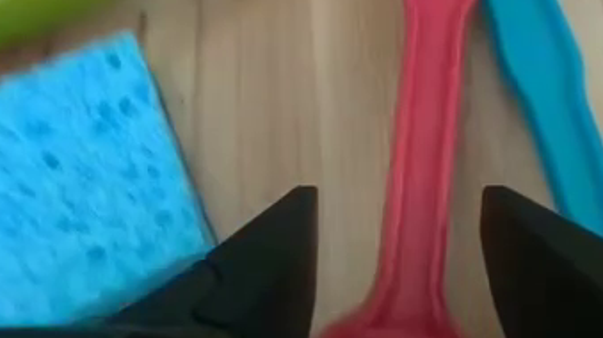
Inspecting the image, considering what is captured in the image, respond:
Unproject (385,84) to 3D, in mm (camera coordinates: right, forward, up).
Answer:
(23, 155, 23)

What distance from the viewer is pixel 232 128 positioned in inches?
6.02

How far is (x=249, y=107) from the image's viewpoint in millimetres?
155

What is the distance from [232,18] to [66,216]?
0.238ft

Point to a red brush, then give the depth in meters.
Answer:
(422,95), 0.142 meters

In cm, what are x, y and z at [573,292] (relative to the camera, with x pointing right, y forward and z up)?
(3.4, 7.0, -1.5)

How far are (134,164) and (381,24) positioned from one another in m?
0.079

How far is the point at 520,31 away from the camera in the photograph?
15.4 centimetres

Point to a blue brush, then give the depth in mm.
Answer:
[545,82], 147 mm

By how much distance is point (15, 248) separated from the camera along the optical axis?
5.03 inches

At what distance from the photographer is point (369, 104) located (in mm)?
153

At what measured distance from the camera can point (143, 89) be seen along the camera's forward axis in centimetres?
14.1

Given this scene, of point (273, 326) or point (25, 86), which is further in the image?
point (25, 86)

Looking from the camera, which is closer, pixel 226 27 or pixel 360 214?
pixel 360 214

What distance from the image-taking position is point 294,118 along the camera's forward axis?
153 mm

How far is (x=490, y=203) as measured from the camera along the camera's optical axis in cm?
10.0

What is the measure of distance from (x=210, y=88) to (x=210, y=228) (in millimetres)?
40

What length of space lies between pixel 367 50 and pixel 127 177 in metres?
0.072

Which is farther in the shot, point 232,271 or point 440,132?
point 440,132
